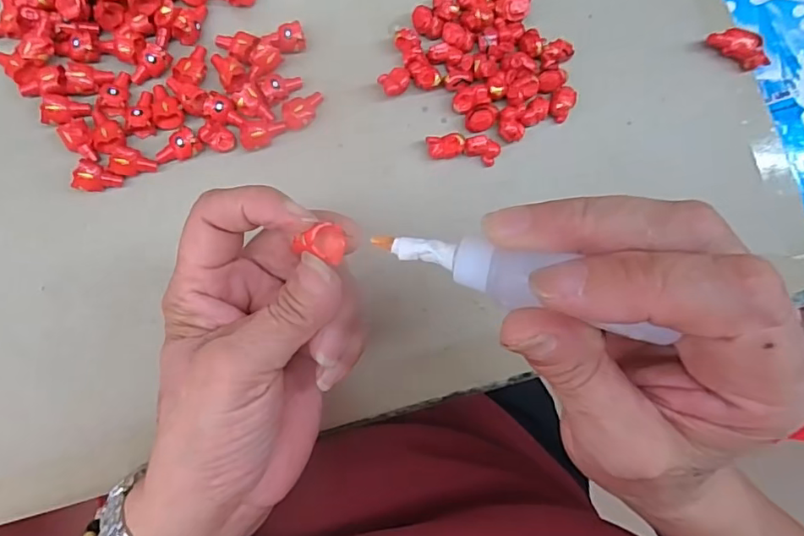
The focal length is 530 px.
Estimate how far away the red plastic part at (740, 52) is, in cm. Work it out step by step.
Endpoints: (714, 32), (765, 65)
Physical size ≈ 3.7 cm
Size in the image = sqrt((765 - 714)^2 + (65 - 32)^2) = 61 px
Depth = focal length * physical size / size in the image = 530 * 3.7 / 61 = 32.1 cm
